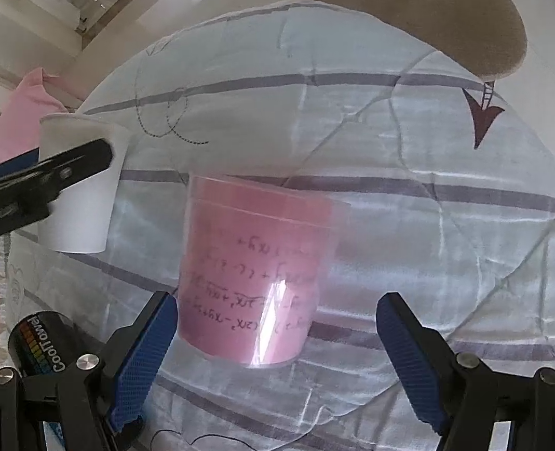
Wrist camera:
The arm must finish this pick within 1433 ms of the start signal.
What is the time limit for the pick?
The time limit is 1433 ms.
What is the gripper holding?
Nothing, its fingers are open
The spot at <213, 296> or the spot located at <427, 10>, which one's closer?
spot at <213, 296>
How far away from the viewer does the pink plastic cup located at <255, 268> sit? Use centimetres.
10.4
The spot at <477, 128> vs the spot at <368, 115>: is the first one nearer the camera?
yes
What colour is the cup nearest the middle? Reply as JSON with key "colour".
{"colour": "pink"}
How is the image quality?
Slightly soft, with muted lighting
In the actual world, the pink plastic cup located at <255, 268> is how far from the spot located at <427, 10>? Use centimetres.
59.3
